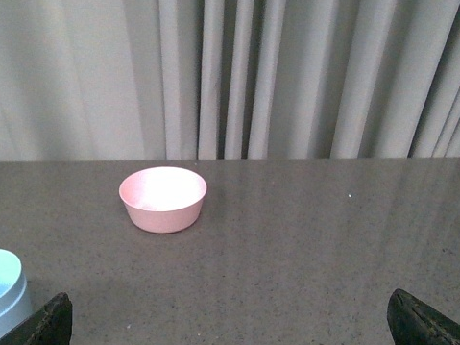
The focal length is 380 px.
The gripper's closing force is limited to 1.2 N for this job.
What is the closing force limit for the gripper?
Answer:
1.2 N
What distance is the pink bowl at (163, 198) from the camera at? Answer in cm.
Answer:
I'd estimate 57.7cm.
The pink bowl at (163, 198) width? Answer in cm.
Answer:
Best guess: 11.3cm.
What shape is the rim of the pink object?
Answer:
Round, seen as an oval
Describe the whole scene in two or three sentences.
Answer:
A pink bowl sits towards the back of a dark grey-brown surface, and a light blue container is partly visible at the left edge. Pale curtains hang behind the surface. Two dark gripper fingertips show in the bottom corners.
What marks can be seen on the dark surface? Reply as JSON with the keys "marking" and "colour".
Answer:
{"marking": "small scattered specks", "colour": "pale"}
